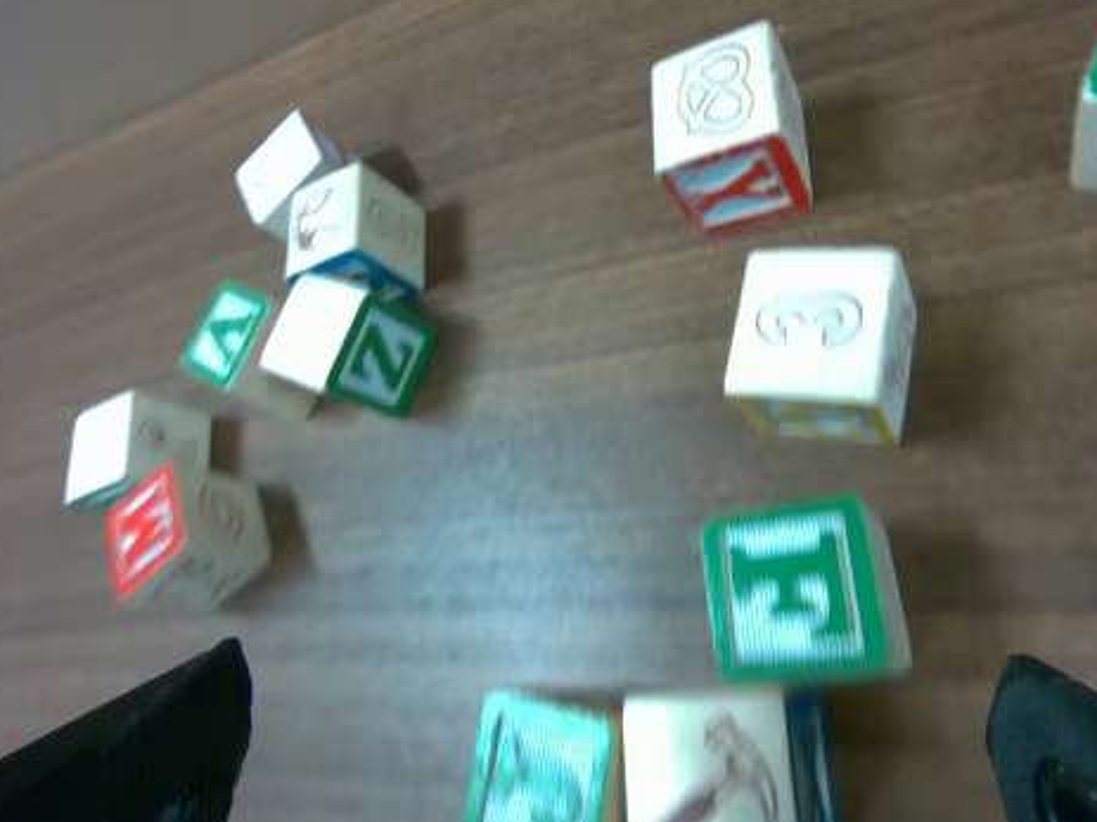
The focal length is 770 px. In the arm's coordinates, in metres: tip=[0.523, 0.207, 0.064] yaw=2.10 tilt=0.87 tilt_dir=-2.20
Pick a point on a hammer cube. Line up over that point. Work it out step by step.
Hammer cube: at (704, 763)
Going straight down, the gripper lands at: (728, 693)
Gap right in the picture ≈ -0.004 m
Gap up in the picture ≈ -0.011 m
Picture right, in the arm's axes = (cos(yaw), sin(yaw)) = (cos(2.10), sin(2.10)) = (-0.505, 0.863)
Picture up, in the arm's axes = (-sin(yaw), cos(yaw)) = (-0.863, -0.505)
Move = gap right × picture right + gap up × picture up = -0.004 × (-0.505, 0.863) + (-0.011) × (-0.863, -0.505) = (0.012, 0.002) m
Target = tip + move = (0.523, 0.207) + (0.012, 0.002) = (0.535, 0.209) m
Length of the move = √(0.012² + 0.002²) = 0.012 m
Already lined up (within 0.02 m)? 0.012 < 0.02, so yes
